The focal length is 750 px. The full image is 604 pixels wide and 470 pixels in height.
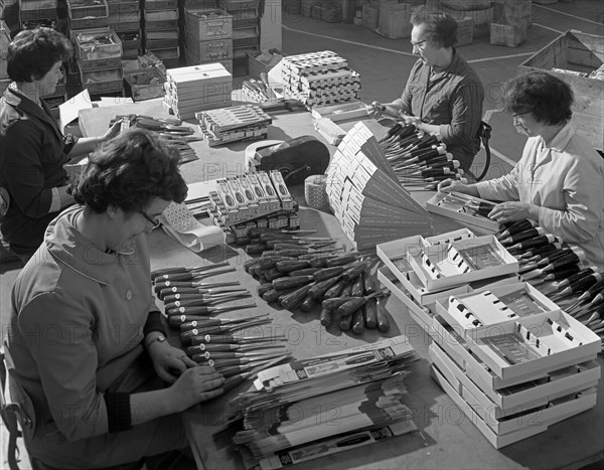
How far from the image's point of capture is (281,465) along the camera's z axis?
2.72 meters

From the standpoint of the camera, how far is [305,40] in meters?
11.8

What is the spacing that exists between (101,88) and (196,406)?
621 centimetres

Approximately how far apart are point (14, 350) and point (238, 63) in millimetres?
7775

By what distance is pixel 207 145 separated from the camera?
5359mm

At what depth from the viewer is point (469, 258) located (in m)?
3.54

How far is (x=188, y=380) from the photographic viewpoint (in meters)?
2.99

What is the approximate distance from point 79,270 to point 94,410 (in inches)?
20.8

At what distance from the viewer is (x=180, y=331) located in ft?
11.2

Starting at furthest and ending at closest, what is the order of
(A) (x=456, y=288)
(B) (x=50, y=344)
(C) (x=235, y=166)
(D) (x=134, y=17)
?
(D) (x=134, y=17)
(C) (x=235, y=166)
(A) (x=456, y=288)
(B) (x=50, y=344)

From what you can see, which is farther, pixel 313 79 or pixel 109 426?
pixel 313 79

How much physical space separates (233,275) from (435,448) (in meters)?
1.49

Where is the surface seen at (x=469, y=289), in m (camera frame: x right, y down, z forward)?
(0.75, 0.24, 3.34)

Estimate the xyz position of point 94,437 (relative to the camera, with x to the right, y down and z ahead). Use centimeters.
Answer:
(-82, 80, 297)

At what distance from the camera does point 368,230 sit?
3.98 m

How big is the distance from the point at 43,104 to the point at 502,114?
5766mm

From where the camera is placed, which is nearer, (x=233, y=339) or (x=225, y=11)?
(x=233, y=339)

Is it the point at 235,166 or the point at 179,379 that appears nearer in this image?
the point at 179,379

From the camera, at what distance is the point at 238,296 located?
369cm

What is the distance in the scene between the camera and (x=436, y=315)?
3.25 metres

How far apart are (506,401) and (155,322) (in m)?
1.53

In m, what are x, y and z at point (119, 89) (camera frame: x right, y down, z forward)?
(-2.08, -1.66, 8.56)

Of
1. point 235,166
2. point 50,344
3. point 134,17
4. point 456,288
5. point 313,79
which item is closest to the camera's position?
point 50,344
